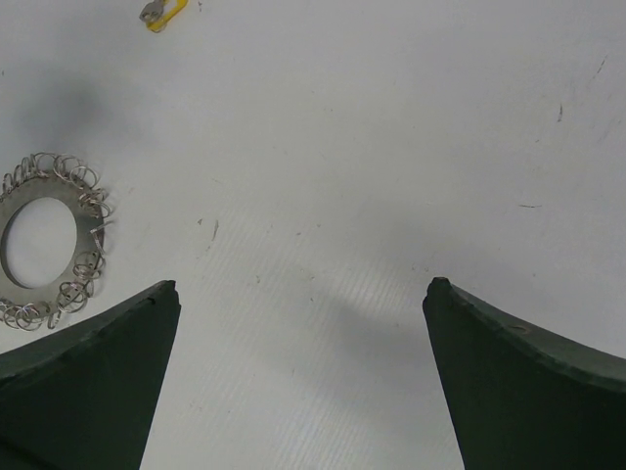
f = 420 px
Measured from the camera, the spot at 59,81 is 42 cm away.
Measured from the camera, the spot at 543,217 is 28 cm away.
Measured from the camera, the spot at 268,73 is 35 cm away.
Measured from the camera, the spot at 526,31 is 31 cm away.
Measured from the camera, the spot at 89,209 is 38 cm away.
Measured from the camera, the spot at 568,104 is 29 cm away.
